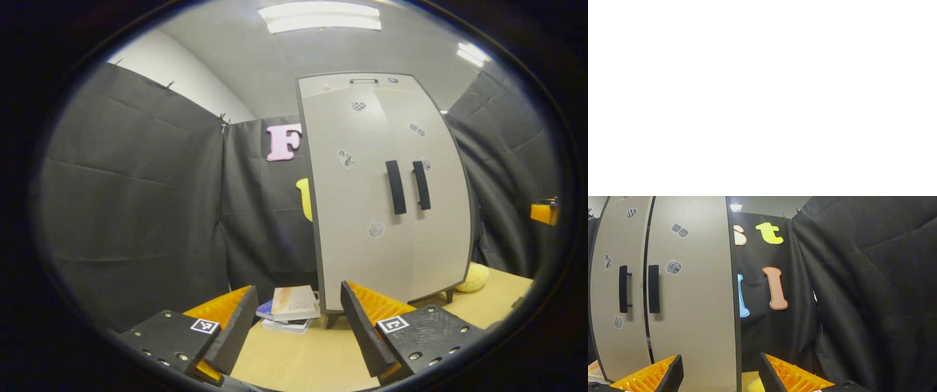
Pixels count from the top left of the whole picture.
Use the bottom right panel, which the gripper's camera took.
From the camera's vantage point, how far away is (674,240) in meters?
0.41

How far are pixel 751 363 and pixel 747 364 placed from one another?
26 millimetres

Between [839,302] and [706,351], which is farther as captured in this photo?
[839,302]

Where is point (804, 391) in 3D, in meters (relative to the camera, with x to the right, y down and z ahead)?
(0.034, 0.073, 0.088)

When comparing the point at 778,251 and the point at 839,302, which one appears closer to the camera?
the point at 839,302

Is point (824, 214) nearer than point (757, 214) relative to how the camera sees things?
Yes

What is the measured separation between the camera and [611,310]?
1.138ft

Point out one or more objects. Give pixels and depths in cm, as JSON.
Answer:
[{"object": "cabinet", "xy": [666, 284], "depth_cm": 39.7}]

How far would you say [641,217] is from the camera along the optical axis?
38.7cm

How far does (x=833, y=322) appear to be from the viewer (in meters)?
0.97

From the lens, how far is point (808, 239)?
1213mm

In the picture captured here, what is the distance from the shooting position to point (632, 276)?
1.216 feet

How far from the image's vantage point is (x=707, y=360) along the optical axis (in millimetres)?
427

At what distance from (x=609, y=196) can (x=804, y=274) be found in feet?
4.49

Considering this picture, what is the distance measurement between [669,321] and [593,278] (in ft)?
1.20

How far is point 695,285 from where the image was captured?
0.43m

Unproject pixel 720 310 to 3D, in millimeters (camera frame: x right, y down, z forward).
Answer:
(-118, 55, 451)

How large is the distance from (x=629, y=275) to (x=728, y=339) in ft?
1.26
